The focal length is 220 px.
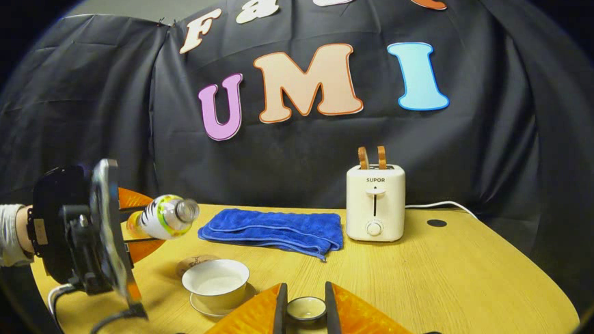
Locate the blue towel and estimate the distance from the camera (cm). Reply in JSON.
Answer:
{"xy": [272, 230], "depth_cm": 47.5}

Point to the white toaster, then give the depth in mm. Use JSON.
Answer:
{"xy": [375, 203], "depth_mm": 412}

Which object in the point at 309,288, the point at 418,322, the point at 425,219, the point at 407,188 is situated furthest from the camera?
the point at 407,188

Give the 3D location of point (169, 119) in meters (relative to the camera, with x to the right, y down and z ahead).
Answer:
(-0.751, -0.342, 1.106)

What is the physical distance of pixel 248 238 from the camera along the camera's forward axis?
46.2cm

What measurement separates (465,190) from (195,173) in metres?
1.167

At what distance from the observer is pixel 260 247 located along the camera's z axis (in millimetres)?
448

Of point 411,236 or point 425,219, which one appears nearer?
point 411,236

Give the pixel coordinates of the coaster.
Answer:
(195,261)

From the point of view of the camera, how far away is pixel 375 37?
2.165ft

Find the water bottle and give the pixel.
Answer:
(161, 217)

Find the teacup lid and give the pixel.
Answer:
(306, 309)

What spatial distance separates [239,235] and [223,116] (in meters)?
0.683

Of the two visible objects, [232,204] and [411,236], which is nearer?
[411,236]

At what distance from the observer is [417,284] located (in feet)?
0.801

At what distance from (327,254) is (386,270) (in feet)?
0.419

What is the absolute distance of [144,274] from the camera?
0.309 meters

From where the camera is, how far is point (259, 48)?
854mm

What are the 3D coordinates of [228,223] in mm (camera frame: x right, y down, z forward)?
(-181, 165, 536)

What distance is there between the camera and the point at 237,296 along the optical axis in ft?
0.710

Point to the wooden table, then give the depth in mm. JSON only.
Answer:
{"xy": [450, 282], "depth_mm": 224}

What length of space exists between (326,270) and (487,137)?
62.8cm

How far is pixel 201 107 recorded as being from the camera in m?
1.027
